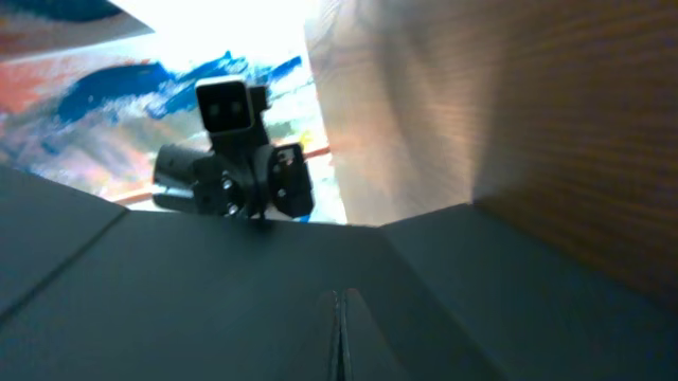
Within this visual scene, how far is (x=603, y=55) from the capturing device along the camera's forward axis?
142 mm

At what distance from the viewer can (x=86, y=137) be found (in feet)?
3.532

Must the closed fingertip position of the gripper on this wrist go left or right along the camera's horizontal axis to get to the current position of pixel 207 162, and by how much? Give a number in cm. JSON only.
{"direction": "left", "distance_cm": 10.7}

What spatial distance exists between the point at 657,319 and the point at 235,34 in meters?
1.172

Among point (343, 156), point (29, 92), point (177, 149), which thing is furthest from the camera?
point (29, 92)

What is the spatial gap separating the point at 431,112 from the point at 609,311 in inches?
7.88

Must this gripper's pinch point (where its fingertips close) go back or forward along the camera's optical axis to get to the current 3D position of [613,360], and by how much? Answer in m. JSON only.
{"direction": "forward", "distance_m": 0.035}

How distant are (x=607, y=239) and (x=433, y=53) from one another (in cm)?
18.2

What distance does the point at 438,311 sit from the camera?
16.4 centimetres

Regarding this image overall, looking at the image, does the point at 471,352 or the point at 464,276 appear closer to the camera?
the point at 471,352

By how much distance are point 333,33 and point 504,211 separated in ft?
1.487

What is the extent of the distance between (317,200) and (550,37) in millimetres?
1101

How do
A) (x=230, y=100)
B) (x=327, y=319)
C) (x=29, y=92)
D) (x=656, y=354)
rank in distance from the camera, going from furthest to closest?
(x=29, y=92) > (x=230, y=100) > (x=656, y=354) > (x=327, y=319)

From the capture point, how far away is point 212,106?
0.283m

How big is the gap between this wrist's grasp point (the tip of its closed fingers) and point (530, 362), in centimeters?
9.0

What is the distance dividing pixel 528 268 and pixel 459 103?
128mm

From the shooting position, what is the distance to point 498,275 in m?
0.193

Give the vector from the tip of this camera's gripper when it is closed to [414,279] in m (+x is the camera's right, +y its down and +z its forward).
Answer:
(0.044, 0.016, 0.098)

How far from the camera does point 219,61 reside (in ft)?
3.619

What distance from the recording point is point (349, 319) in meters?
0.077

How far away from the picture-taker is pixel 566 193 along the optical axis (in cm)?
18.1

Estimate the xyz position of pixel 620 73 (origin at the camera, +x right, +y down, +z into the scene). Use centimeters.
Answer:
(11.5, -4.7, 13.8)

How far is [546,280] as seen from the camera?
182mm

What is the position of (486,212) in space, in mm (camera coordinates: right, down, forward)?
(115, 18, 262)

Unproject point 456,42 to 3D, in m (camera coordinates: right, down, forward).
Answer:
(0.084, -0.103, 0.241)

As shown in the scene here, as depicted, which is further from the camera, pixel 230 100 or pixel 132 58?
pixel 132 58

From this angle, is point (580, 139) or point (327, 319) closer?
point (327, 319)
